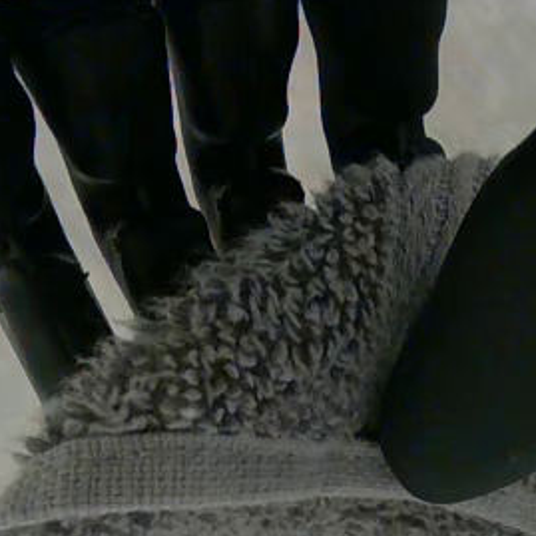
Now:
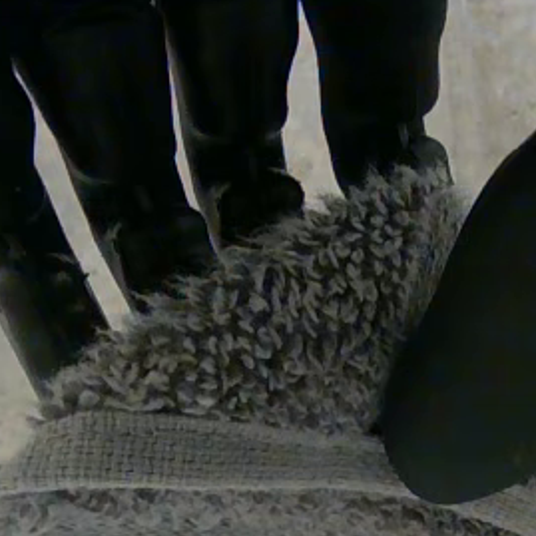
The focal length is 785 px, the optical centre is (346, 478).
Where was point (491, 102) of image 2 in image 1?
out of view
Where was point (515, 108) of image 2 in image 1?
out of view
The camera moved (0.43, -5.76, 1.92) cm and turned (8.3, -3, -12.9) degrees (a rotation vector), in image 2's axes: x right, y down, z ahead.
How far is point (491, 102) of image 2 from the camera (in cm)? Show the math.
In image 1: out of view, so can't triangulate
Estimated depth ≈ 62.6 cm
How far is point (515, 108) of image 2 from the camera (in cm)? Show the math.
In image 1: out of view, so can't triangulate
Estimated depth ≈ 63.0 cm
